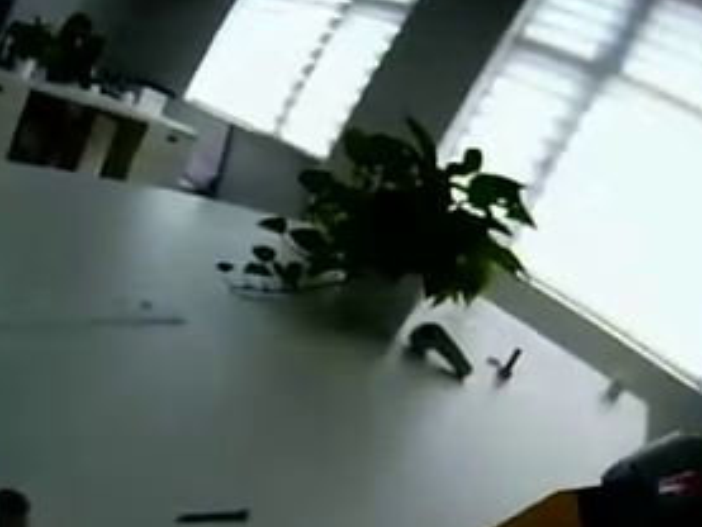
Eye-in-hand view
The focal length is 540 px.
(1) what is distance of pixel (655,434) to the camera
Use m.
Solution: 2.016 meters
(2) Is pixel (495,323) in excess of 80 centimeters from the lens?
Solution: Yes
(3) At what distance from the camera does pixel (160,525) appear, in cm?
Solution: 29.2 centimeters
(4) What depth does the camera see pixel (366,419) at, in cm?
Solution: 57.7 centimeters
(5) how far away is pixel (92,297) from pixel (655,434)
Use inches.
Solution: 90.5 inches
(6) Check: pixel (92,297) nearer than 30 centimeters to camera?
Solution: No
